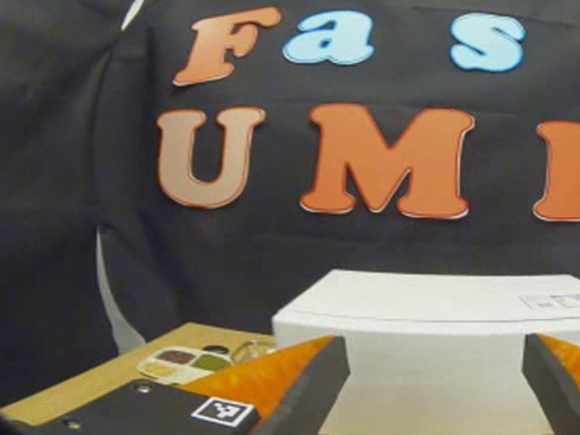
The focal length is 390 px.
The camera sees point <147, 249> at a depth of 1082 millimetres.
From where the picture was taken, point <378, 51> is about 852 millimetres away.
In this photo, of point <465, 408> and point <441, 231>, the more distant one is point <441, 231>.
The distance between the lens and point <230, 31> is 994 millimetres.
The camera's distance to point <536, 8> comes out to 743 millimetres.
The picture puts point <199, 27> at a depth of 1030 millimetres.
